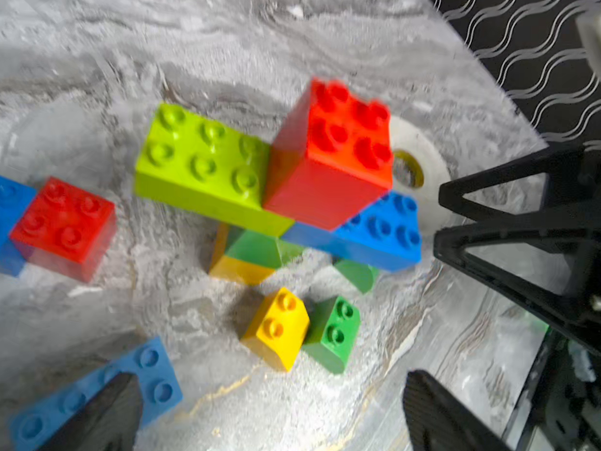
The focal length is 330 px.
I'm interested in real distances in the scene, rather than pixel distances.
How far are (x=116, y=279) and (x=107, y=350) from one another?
1.38 inches

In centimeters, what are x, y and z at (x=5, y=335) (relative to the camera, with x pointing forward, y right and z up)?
(14.8, -14.2, -5.0)

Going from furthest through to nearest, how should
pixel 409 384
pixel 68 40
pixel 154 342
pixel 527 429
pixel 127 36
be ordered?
pixel 527 429, pixel 127 36, pixel 68 40, pixel 154 342, pixel 409 384

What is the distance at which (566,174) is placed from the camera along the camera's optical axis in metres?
0.21

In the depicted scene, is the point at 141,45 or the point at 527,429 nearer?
the point at 141,45

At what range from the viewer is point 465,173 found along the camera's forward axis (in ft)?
1.26

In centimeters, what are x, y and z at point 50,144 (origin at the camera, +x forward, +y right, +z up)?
(18.6, -15.4, 4.6)

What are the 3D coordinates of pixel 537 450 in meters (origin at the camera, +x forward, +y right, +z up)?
(0.278, 0.183, -0.164)

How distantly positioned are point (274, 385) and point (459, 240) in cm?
13.2

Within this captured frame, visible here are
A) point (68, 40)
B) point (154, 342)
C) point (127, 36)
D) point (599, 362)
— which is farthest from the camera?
point (599, 362)

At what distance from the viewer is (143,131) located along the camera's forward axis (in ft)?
0.71

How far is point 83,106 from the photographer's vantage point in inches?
7.99

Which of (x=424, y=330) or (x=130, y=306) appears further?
(x=424, y=330)

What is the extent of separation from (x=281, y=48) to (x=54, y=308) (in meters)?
0.28

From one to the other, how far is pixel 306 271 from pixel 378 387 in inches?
3.47

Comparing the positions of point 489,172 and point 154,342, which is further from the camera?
point 489,172

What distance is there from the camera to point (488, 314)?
31.2 centimetres

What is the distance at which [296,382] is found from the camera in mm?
207

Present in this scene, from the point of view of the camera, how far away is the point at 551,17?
478mm

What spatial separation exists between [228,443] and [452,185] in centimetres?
20.5

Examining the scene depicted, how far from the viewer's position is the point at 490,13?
52.4cm

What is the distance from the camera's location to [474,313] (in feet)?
1.00

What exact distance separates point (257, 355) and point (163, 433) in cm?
6.1
